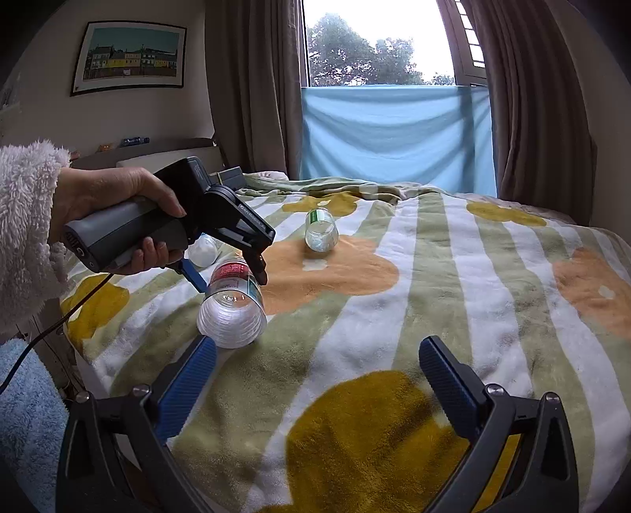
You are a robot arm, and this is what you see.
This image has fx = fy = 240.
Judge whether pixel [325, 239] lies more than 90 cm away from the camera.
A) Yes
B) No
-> B) No
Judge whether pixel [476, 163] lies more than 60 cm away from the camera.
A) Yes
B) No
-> A) Yes
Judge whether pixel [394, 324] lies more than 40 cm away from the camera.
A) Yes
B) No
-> B) No
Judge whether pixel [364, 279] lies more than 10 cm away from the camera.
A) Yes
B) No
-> A) Yes
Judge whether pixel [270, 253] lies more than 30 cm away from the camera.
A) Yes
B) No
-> A) Yes
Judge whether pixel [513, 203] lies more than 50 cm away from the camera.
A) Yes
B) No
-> A) Yes
